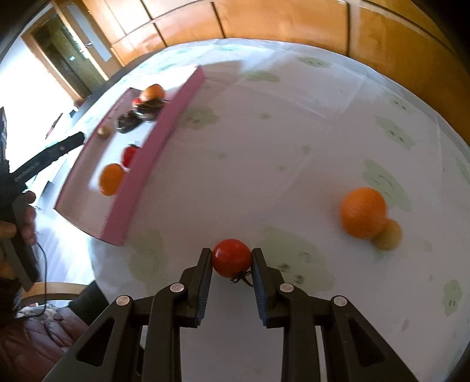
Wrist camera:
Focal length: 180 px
> need width of the small round red tomato located at x=232, y=260
(Unit: cm)
2.5 cm
> Based on this photo, what's the distance between the round orange citrus fruit located at x=363, y=207 and the small round red tomato located at x=232, y=260 in cm?
9.6 cm
> Which is closer to the camera if you compare the round orange citrus fruit located at x=363, y=207 and the shallow pink-rimmed white tray?
the round orange citrus fruit
